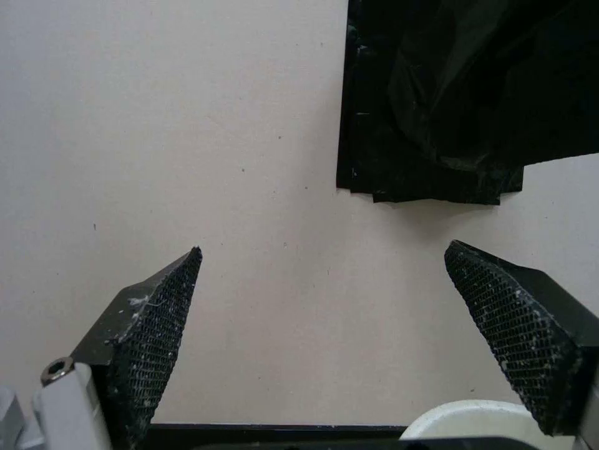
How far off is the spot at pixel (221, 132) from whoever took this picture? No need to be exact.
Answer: 50 centimeters
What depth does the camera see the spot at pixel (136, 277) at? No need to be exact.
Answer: 54 centimeters
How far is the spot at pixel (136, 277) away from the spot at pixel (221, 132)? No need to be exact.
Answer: 25 centimeters
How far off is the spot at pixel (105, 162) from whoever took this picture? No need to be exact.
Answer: 50 centimeters
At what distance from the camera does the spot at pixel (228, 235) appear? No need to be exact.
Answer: 52 centimeters
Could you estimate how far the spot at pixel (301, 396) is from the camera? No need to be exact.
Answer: 58 centimeters
